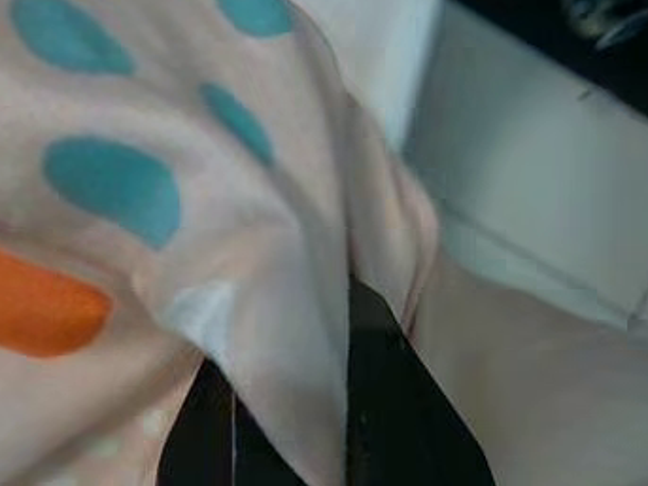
more remote of the surface at (x=524, y=46) and the surface at (x=469, y=445) = surface at (x=524, y=46)
the surface at (x=322, y=286) or the surface at (x=573, y=169) in front = surface at (x=322, y=286)
the surface at (x=221, y=222) distance from lens (mm) = 73
distance the surface at (x=269, y=146) to the surface at (x=524, y=46) (mm) = 861
depth reading for the surface at (x=269, y=146) (mm) = 84
Euclidean distance the surface at (x=573, y=169) to the surface at (x=322, y=286) (mm) = 881
distance camera to the surface at (x=36, y=433) (mm) = 102
